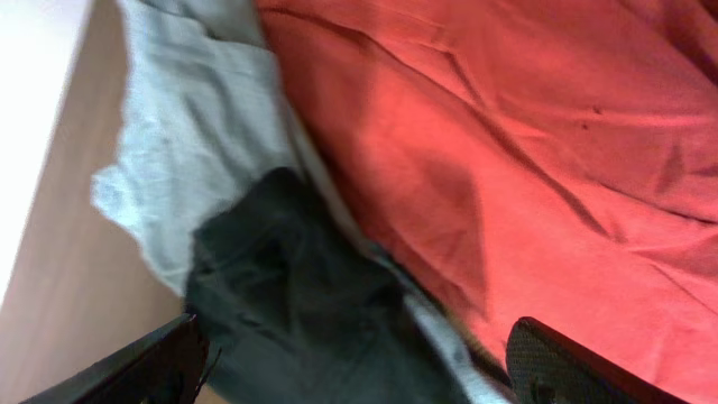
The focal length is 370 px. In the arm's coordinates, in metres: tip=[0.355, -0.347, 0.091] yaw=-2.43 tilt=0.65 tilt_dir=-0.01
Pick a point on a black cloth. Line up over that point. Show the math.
Black cloth: at (295, 302)
Where the gripper would land: (444, 275)
Offset right in the picture ≈ -0.063 m
Offset up in the picture ≈ -0.015 m
Picture right, in the arm's axes = (cos(yaw), sin(yaw)) = (cos(-2.43), sin(-2.43)) = (-0.757, -0.653)
Picture up, in the arm's axes = (-sin(yaw), cos(yaw)) = (0.653, -0.757)
Move = offset right × picture right + offset up × picture up = -0.063 × (-0.757, -0.653) + (-0.015) × (0.653, -0.757) = (0.038, 0.052) m
Target = tip + move = (0.355, -0.347) + (0.038, 0.052) = (0.393, -0.295) m
Distance to move = √(0.038² + 0.052²) = 0.064 m
Lined up before moving (within 0.02 m)? 0.064 ≥ 0.02, so no
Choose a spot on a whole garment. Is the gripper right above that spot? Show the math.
Whole garment: at (509, 117)
Where the gripper would land: (444, 275)
Offset right in the picture ≈ 0.028 m
Offset up in the picture ≈ 0.069 m
Picture right, in the arm's axes = (cos(yaw), sin(yaw)) = (cos(-2.43), sin(-2.43)) = (-0.757, -0.653)
Picture up, in the arm's axes = (-sin(yaw), cos(yaw)) = (0.653, -0.757)
Move = offset right × picture right + offset up × picture up = 0.028 × (-0.757, -0.653) + 0.069 × (0.653, -0.757) = (0.024, -0.071) m
Target = tip + move = (0.355, -0.347) + (0.024, -0.071) = (0.379, -0.418) m
Distance to move = √(0.024² + (-0.071)²) = 0.075 m
Lined up (within 0.02 m)? 0.075 ≥ 0.02, so no
